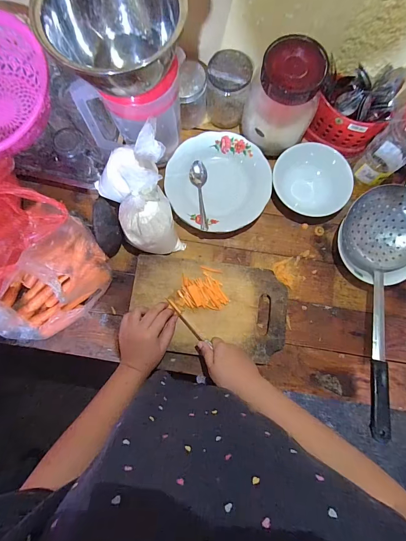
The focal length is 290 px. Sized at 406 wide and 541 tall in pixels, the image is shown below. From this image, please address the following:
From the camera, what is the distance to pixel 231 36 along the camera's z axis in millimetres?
505

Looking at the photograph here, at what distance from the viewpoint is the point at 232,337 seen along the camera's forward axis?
1.834 ft

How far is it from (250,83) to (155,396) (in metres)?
0.542

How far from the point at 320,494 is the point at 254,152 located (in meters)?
0.538

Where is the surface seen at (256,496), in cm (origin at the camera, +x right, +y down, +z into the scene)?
(4.1, 17.4, 23.7)

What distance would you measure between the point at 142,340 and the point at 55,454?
0.601 ft

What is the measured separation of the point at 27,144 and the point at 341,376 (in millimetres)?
712

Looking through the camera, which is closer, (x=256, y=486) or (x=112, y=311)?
(x=256, y=486)

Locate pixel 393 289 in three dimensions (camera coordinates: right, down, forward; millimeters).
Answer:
(378, 36, 578)

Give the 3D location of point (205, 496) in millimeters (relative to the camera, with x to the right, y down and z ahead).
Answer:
(3, 177, 241)

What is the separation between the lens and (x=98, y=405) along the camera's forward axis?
44.9 cm

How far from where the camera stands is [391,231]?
0.562 m

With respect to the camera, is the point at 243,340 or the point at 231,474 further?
the point at 243,340

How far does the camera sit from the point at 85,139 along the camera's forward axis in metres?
0.571

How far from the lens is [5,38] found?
1.692ft

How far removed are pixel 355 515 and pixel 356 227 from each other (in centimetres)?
46.8

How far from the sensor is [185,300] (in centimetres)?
57.0

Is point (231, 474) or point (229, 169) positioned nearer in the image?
point (231, 474)

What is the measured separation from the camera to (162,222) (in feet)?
1.678

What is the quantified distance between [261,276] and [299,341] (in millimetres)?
143

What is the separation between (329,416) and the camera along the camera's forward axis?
0.550 metres

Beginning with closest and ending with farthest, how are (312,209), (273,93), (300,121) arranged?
(273,93)
(300,121)
(312,209)

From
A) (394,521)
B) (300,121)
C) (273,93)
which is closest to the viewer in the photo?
(394,521)
